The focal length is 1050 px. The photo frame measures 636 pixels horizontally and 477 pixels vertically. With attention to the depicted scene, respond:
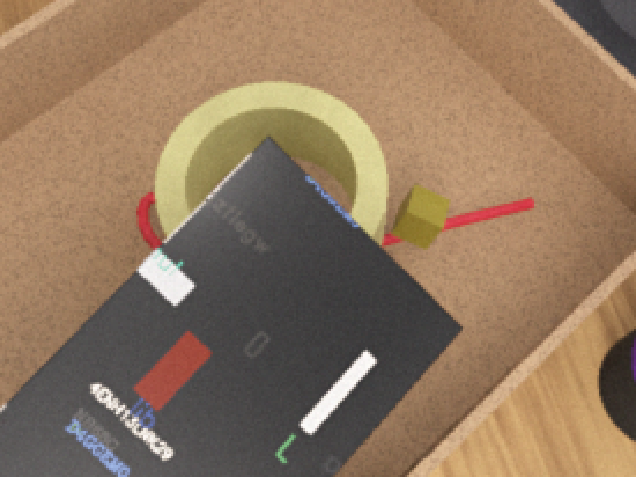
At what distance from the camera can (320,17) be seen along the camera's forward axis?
1.882ft

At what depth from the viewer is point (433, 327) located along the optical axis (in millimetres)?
381

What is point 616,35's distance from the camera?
0.592 m

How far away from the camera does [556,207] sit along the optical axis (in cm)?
55.0

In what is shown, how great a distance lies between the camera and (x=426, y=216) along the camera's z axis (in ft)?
1.671

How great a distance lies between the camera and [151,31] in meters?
0.546

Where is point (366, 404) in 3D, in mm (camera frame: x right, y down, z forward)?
(17, 59, 372)

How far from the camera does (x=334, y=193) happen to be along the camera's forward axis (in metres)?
0.534

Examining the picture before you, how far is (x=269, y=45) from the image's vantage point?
1.844 feet

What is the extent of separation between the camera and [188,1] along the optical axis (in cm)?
55.1
